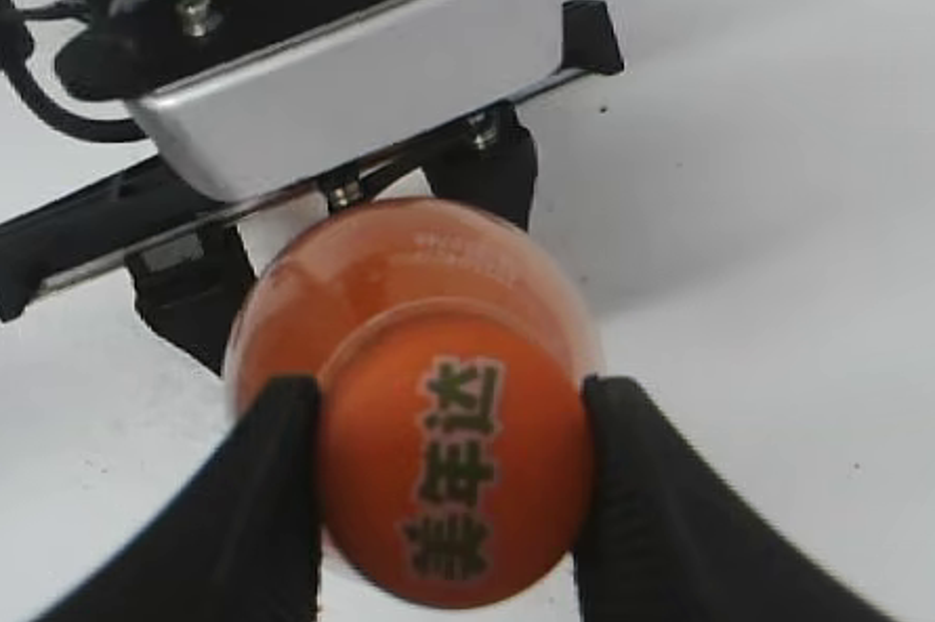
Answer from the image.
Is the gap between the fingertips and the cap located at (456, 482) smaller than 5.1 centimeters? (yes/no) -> yes
